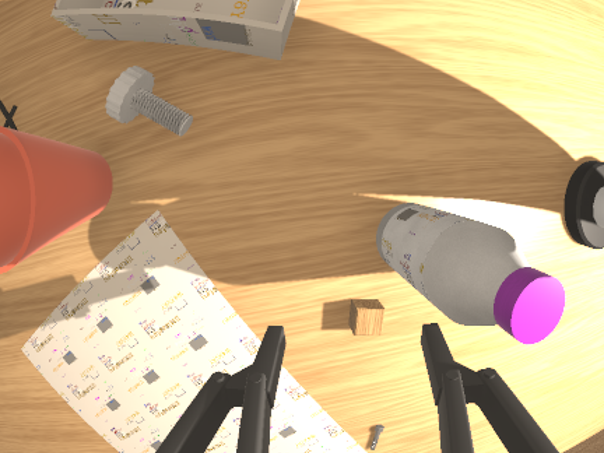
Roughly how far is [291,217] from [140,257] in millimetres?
120

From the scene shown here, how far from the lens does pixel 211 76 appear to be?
0.763 feet

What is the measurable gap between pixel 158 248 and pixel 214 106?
10.9 centimetres

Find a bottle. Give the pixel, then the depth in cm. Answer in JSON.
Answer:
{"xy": [470, 271], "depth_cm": 13.9}

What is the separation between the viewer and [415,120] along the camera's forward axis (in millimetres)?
247

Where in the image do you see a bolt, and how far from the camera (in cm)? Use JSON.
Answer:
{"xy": [144, 102], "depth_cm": 20.8}

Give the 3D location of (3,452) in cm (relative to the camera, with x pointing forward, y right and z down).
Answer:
(26.9, -40.2, 26.1)

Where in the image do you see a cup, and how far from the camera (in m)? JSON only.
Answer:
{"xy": [6, 195], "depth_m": 0.173}

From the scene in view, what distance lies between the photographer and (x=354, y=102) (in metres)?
0.24

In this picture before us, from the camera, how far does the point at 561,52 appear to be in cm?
24.2

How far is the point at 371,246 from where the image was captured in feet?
0.85

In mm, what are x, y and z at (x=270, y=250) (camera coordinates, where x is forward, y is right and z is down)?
(256, -23, 18)

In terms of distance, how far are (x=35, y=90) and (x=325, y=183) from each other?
0.840 ft

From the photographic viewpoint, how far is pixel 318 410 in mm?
281

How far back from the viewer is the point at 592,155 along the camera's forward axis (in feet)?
0.86

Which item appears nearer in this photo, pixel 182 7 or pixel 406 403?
pixel 182 7

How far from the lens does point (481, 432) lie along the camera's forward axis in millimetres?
305

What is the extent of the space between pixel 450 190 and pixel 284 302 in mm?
157

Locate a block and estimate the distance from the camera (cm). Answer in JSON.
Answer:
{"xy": [367, 316], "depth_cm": 24.6}

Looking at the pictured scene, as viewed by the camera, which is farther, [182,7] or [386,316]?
[386,316]
